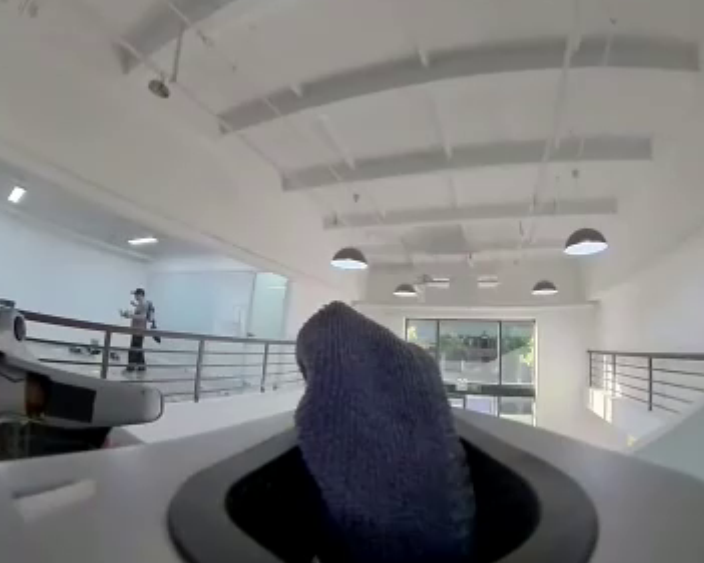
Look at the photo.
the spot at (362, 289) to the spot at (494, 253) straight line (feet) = 10.9
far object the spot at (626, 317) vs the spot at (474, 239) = spot at (474, 239)
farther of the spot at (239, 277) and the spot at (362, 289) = spot at (362, 289)
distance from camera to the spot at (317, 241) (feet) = 19.3
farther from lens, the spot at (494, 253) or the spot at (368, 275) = spot at (368, 275)
